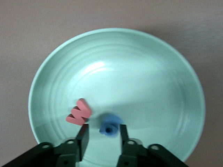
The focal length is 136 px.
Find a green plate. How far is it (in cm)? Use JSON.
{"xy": [146, 62], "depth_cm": 15.6}
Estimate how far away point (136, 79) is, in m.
0.164
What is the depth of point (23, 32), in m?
0.162
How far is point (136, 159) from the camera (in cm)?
9.0
